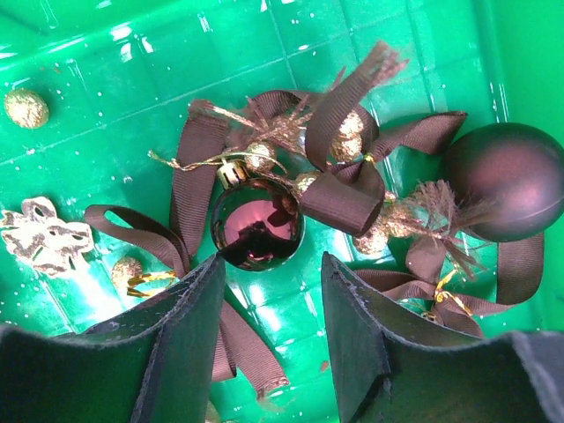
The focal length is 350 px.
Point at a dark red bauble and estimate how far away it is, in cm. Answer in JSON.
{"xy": [508, 165], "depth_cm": 12.3}
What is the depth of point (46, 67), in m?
0.134
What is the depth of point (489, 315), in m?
0.180
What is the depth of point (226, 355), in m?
0.164
